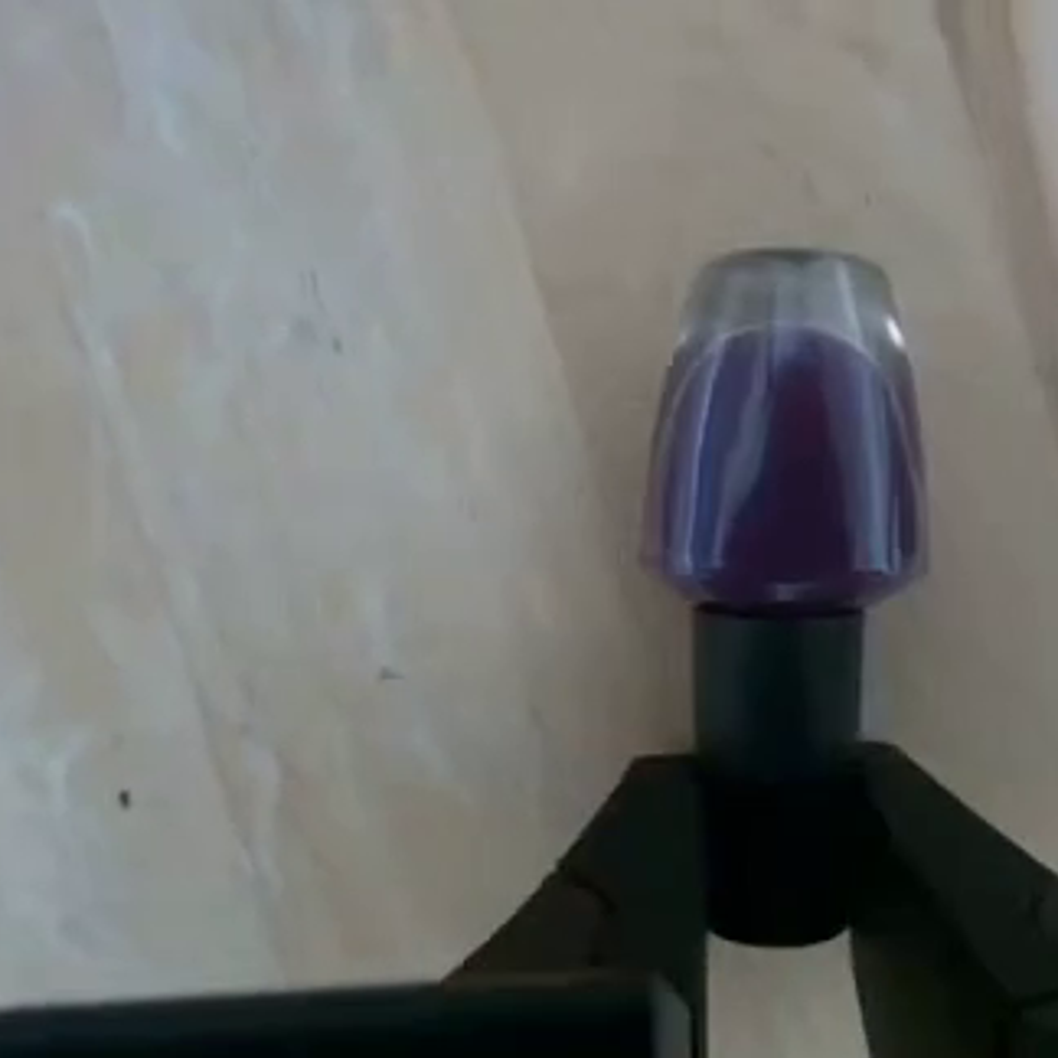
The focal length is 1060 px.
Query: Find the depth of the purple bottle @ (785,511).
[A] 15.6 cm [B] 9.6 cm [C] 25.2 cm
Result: [B] 9.6 cm
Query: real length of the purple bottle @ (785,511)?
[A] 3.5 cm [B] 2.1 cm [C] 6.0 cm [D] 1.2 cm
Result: [A] 3.5 cm
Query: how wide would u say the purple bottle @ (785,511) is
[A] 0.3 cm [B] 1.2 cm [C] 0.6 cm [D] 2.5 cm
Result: [D] 2.5 cm
